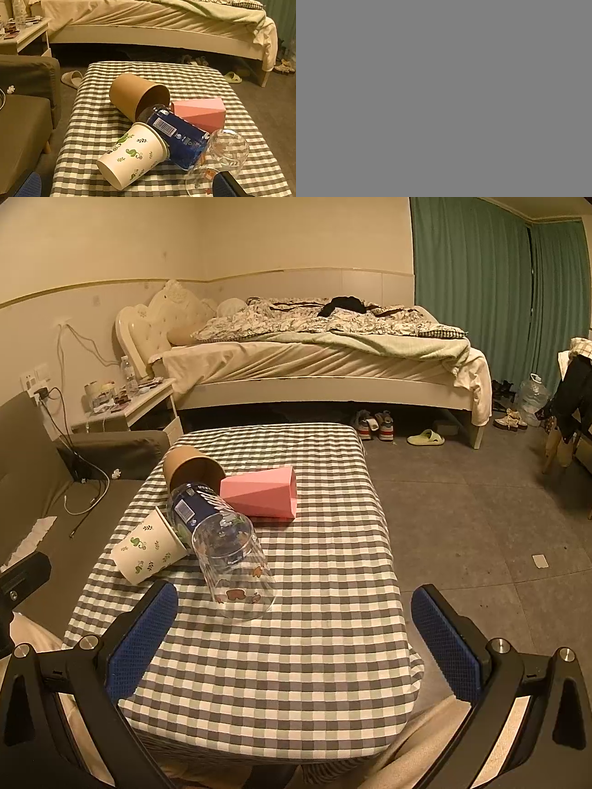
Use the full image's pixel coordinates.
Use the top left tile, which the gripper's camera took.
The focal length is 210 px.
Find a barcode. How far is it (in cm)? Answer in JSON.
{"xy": [164, 126], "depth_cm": 30.6}
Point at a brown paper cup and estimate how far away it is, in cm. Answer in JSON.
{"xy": [134, 92], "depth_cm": 34.8}
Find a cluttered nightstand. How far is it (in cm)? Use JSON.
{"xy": [11, 32], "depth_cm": 99.5}
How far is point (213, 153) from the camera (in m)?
0.25
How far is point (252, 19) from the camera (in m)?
1.21
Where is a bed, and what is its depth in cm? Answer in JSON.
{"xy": [151, 15], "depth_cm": 133.1}
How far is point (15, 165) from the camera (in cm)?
54.8
